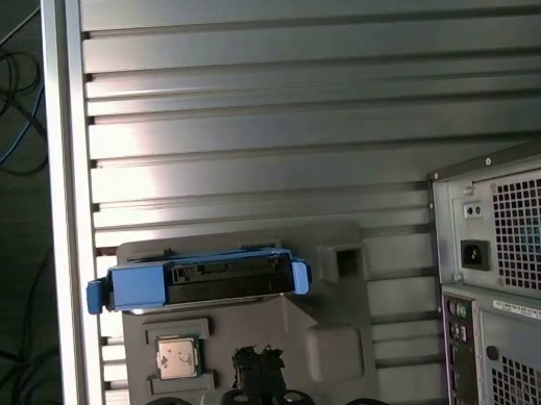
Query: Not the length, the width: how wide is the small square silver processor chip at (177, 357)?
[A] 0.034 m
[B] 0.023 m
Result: A
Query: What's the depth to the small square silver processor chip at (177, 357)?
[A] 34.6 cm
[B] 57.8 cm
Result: A
